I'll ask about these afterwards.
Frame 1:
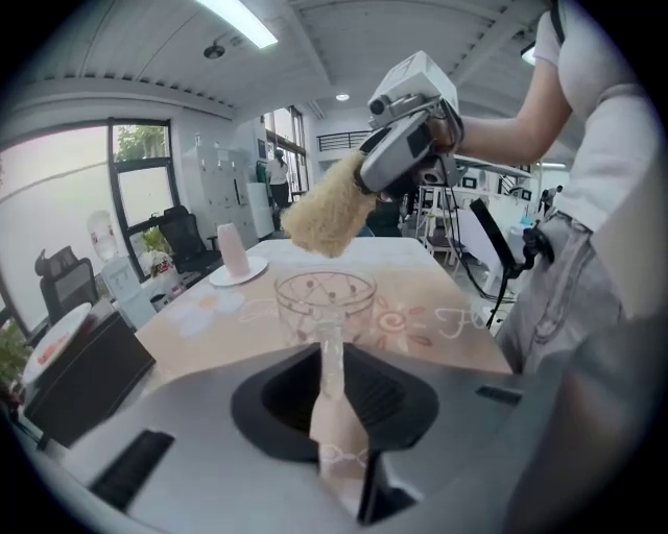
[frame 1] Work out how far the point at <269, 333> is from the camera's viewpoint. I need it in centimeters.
20.0 centimeters
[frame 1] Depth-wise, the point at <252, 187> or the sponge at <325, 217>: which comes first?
the sponge at <325, 217>
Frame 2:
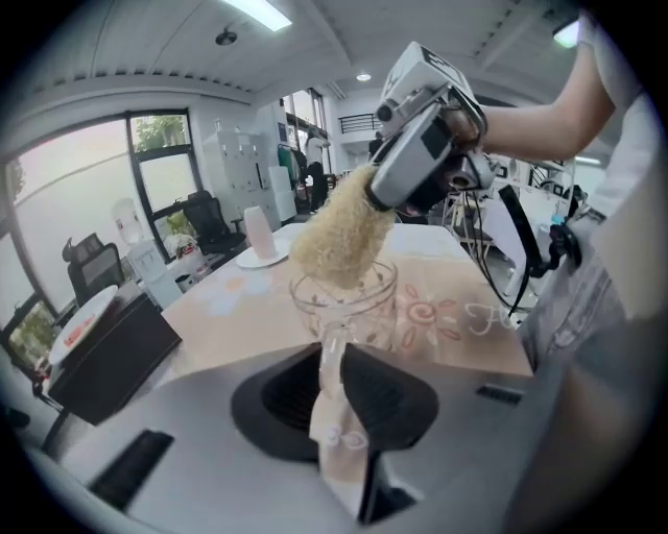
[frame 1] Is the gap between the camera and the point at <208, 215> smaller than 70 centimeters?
no
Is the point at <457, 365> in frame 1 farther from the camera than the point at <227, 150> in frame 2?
no
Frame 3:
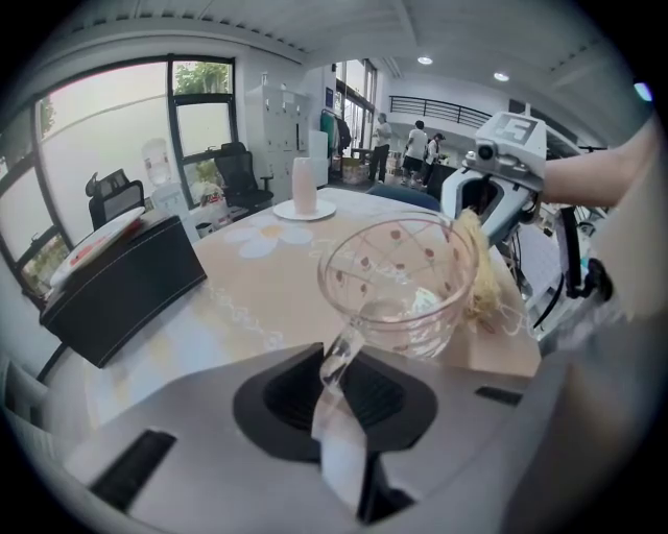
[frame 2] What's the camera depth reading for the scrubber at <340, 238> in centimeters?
9.4 centimeters
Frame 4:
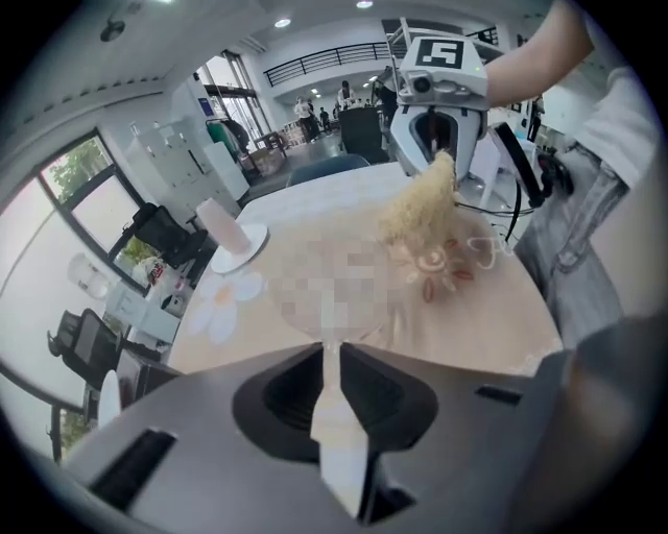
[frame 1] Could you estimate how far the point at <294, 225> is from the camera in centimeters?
11.2 centimeters
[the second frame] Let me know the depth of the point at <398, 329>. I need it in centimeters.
17.6 centimeters
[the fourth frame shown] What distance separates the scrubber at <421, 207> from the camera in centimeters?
10.2 centimeters
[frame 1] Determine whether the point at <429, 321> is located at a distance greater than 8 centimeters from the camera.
yes
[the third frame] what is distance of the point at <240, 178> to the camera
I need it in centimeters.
176.4 centimeters
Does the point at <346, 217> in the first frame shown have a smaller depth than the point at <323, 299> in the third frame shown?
yes
